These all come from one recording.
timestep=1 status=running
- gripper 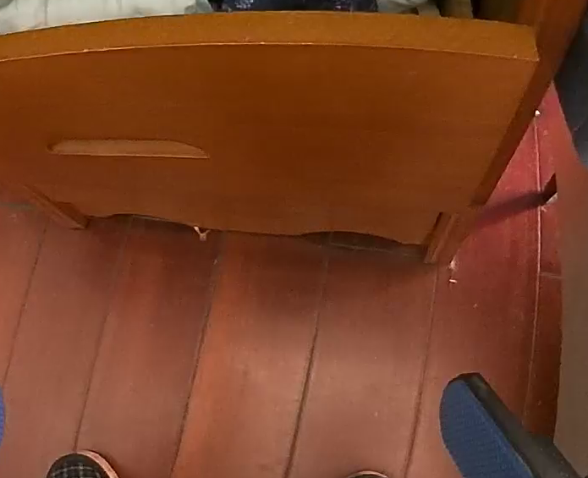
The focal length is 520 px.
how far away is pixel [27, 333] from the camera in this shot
Somewhere near 55.0 centimeters.
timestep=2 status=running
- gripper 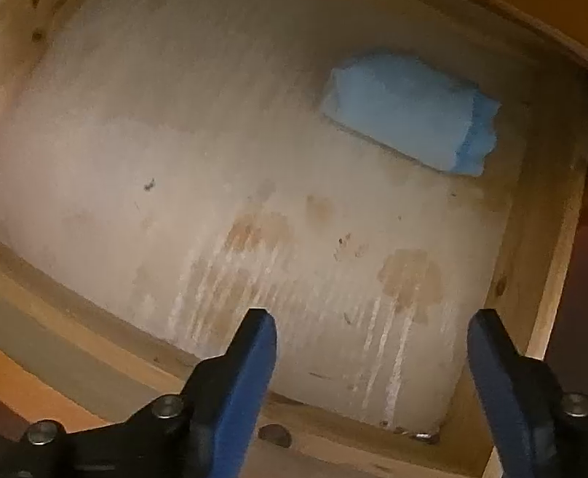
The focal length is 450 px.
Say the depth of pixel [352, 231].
It's roughly 24.6 centimeters from the lens.
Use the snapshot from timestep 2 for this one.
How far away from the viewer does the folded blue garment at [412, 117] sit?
Around 22.1 centimeters.
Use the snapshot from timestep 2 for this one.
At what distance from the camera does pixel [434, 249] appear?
About 24.4 centimeters from the camera.
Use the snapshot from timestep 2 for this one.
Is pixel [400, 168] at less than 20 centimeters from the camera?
nope
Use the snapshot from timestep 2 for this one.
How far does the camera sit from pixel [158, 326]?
Maybe 23.3 centimeters.
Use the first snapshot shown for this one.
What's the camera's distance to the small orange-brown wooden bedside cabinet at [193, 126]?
Maybe 23.3 centimeters.
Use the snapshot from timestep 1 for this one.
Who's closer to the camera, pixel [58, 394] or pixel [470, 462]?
That's pixel [470, 462].
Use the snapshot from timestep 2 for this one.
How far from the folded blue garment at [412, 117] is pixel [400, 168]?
~3.9 centimeters
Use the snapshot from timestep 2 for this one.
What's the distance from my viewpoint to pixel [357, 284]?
It's about 23.9 centimeters away.
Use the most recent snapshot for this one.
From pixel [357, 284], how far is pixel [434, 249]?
Roughly 4.9 centimeters.
